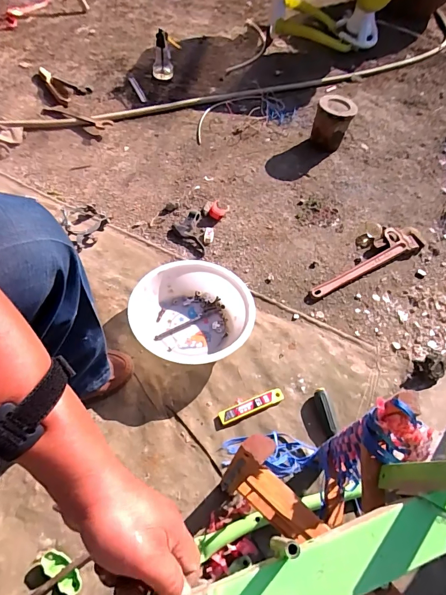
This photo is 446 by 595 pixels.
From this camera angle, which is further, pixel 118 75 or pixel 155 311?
pixel 118 75

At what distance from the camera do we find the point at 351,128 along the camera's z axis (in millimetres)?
1244

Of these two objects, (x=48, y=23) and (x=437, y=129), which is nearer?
(x=437, y=129)

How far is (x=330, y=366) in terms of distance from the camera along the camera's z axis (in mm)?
783

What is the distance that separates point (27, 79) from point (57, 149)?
0.46 meters

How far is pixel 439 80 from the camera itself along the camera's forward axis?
142.6 centimetres

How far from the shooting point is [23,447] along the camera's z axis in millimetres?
256

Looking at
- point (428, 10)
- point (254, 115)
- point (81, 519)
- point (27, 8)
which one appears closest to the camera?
point (81, 519)

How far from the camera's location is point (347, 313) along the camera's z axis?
87.3 centimetres

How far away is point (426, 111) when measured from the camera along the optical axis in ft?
4.33

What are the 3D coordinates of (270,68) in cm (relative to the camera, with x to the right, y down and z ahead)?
(18.5, -89.1, 142.0)

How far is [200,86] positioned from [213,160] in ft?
1.36

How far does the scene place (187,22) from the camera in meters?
1.63

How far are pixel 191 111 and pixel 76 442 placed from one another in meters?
1.28

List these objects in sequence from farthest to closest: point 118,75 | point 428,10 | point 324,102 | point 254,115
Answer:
point 428,10
point 118,75
point 254,115
point 324,102

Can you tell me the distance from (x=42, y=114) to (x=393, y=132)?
1.22 meters

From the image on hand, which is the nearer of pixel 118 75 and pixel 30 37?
pixel 118 75

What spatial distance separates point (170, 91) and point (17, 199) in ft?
3.99

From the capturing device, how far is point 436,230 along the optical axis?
3.375 ft

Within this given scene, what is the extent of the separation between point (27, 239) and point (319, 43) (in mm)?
1603

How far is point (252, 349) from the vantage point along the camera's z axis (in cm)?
78.4

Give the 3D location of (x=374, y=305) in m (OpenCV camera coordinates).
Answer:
(0.371, 0.020, 0.890)

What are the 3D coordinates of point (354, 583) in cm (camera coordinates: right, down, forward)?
(10.9, 23.8, 30.4)
